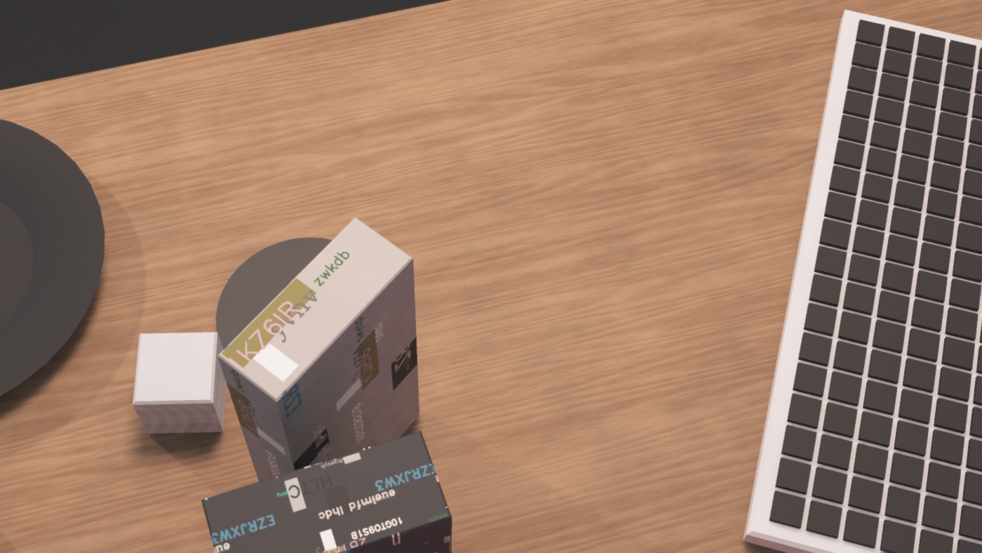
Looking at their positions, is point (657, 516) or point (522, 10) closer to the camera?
point (657, 516)

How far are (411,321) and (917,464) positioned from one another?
28.2cm

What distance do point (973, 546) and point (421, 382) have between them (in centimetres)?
29.8

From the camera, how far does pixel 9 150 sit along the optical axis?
2.635 ft

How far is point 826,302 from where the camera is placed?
0.77 metres

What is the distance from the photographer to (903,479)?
716mm

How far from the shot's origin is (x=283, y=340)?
0.57 m

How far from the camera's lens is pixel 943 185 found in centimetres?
80.6

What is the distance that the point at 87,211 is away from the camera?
0.78 metres

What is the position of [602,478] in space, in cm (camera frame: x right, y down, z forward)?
(5.9, 10.7, 73.0)

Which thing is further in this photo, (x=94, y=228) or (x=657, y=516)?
(x=94, y=228)

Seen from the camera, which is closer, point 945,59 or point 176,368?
point 176,368

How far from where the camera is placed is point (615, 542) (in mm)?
713

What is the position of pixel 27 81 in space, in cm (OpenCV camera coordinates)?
(-65.8, -27.6, 196.0)

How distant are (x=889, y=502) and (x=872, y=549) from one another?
1.05 inches

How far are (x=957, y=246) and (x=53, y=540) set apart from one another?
1.701ft

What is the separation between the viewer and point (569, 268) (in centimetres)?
79.1

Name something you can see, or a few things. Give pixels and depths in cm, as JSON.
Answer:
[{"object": "block", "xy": [179, 383], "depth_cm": 70.5}, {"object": "keyboard", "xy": [884, 311], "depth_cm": 76.4}]
